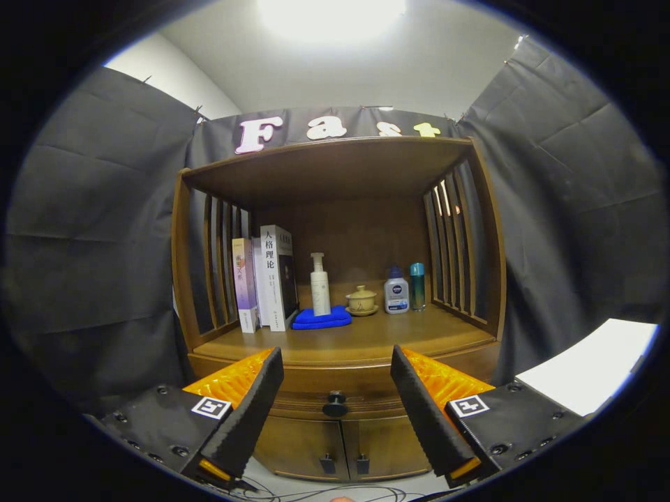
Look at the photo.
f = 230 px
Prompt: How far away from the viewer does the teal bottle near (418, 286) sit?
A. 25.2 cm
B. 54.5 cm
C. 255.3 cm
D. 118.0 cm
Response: B

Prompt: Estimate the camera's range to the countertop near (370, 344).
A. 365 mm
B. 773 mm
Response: A

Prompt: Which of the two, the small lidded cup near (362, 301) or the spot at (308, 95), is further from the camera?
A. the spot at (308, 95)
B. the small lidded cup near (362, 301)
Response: A

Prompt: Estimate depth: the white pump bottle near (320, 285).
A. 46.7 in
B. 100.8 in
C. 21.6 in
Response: C

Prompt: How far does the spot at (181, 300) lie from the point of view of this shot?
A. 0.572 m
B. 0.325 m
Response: B

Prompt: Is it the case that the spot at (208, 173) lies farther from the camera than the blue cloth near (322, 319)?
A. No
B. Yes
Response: A

